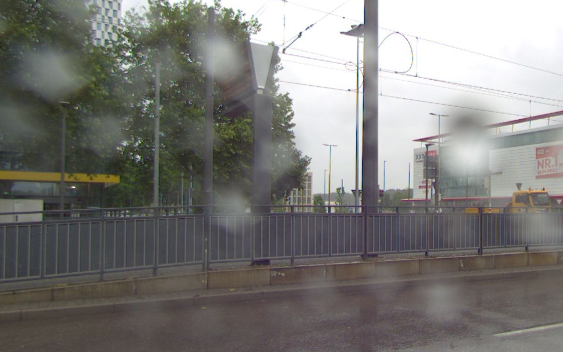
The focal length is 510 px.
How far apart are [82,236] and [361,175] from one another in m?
4.82

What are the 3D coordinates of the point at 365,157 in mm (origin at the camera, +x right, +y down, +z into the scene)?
(1605, -338, 9645)

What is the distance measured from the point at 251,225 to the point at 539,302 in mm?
6945

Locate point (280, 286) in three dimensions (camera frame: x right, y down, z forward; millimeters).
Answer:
(-6, 1675, 8120)

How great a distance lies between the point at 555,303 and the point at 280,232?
289 inches

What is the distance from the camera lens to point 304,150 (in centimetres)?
6097

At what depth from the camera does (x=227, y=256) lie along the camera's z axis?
8099 mm

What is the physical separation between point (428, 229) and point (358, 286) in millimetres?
2269

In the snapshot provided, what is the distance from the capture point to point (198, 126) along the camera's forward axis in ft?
126

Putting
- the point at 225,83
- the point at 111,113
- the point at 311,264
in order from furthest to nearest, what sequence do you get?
the point at 111,113, the point at 225,83, the point at 311,264

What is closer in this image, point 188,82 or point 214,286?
point 214,286

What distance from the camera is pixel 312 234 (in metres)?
8.67

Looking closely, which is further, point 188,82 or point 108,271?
point 188,82

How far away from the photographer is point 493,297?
10.3 metres

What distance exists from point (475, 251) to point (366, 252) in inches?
101

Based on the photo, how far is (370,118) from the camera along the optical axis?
31.8ft

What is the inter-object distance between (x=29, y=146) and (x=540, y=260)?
38.8 m

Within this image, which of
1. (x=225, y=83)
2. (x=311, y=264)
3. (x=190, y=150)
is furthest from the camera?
(x=190, y=150)

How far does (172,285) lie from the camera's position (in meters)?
7.64

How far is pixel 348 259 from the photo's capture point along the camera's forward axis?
879cm

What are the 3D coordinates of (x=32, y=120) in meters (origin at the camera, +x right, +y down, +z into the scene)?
(-14.60, -3.11, 33.19)

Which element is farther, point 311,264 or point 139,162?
point 139,162

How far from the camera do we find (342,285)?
8221 millimetres
